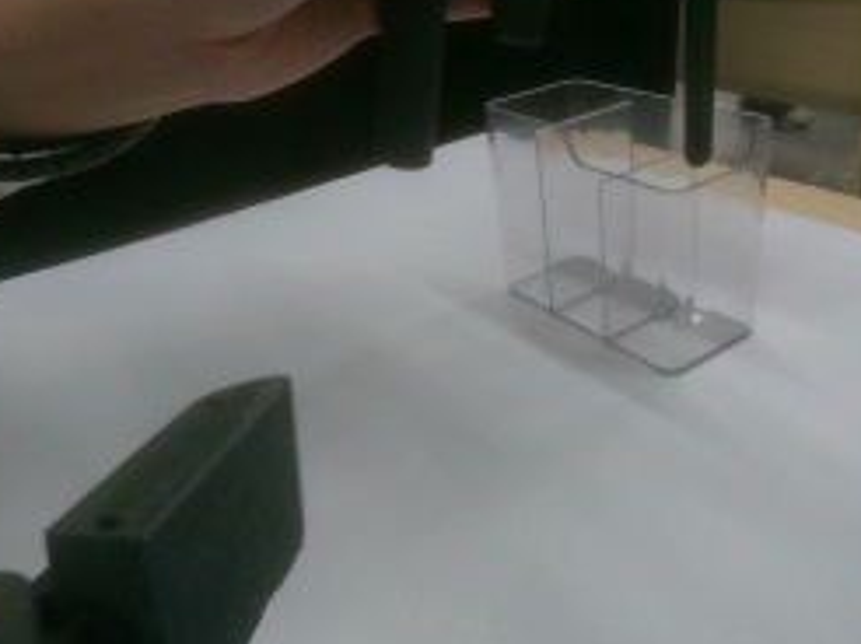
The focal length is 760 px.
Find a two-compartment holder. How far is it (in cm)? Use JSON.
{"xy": [631, 225], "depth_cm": 31.8}
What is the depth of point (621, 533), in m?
0.265
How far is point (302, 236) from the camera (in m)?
0.519
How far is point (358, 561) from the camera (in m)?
0.264
